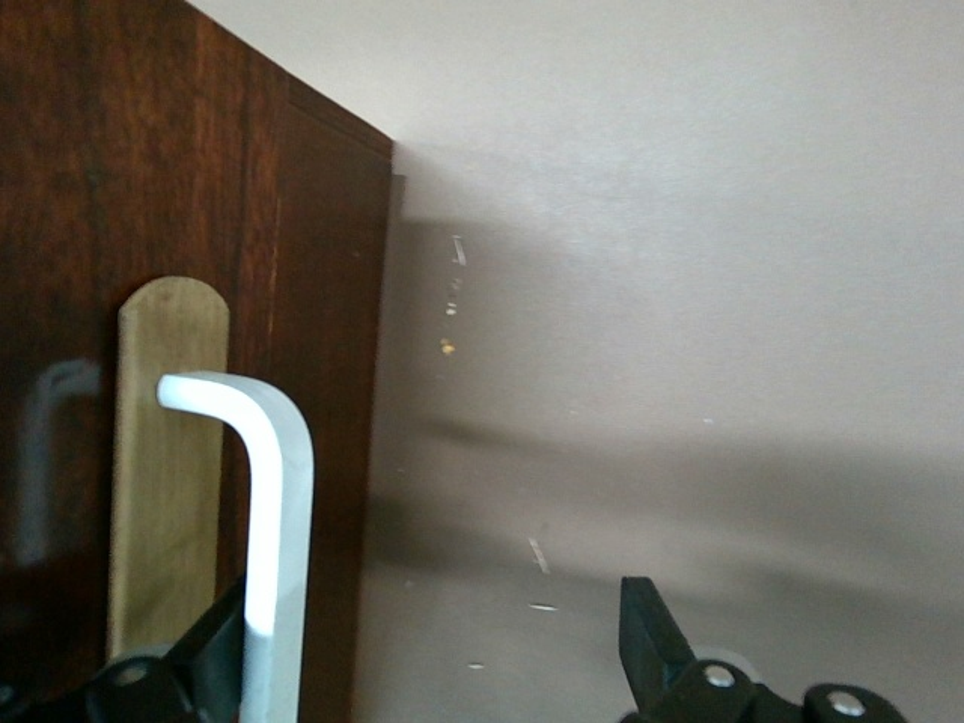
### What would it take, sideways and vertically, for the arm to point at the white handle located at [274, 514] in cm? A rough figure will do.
Left 3 centimeters and up 3 centimeters.

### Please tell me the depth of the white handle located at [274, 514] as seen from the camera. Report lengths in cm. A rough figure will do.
Around 12 centimeters.

